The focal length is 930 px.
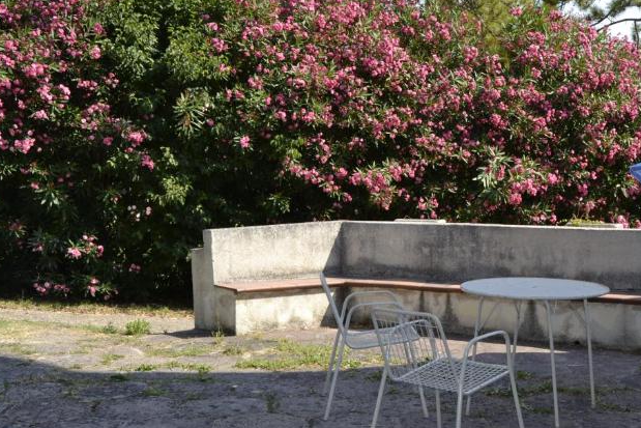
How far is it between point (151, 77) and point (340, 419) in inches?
237

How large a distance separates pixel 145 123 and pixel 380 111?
254 cm

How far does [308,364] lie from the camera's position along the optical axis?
6.63 m

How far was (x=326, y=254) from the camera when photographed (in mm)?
8656

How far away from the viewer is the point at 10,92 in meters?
10.0

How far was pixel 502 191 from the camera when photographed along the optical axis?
1017cm

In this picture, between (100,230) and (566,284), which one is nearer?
(566,284)

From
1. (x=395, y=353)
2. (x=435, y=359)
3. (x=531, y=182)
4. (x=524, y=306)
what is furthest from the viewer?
(x=531, y=182)

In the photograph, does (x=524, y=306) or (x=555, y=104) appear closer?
(x=524, y=306)

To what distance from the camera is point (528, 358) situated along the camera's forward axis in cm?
687

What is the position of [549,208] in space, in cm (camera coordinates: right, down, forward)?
(263, -5, 1054)

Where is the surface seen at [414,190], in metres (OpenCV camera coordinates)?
(1.07, -0.27, 10.53)

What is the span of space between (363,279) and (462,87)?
3235 millimetres

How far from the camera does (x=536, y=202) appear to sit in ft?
34.6

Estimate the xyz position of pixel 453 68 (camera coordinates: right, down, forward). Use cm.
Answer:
(156, -171, 1082)

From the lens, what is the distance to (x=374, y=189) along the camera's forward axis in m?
10.0

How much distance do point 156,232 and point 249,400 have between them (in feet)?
16.4

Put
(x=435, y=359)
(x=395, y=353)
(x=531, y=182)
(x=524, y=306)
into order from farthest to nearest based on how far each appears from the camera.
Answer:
(x=531, y=182), (x=524, y=306), (x=395, y=353), (x=435, y=359)

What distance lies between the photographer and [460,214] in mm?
10497

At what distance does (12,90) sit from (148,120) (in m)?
1.40

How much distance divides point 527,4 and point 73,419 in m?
8.43

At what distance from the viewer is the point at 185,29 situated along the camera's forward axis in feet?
33.7
